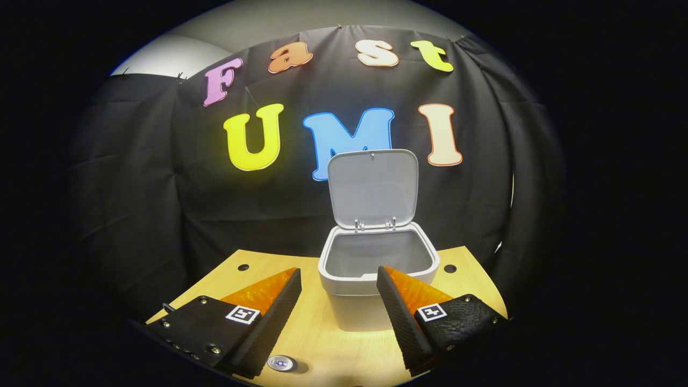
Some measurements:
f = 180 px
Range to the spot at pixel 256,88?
around 48.8 cm
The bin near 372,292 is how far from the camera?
around 21.2 cm
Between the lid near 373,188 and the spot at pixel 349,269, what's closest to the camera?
the lid near 373,188
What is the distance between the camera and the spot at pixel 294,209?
around 64.4 cm
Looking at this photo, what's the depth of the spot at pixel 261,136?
around 54.7 cm
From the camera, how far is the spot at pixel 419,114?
around 53.5 cm
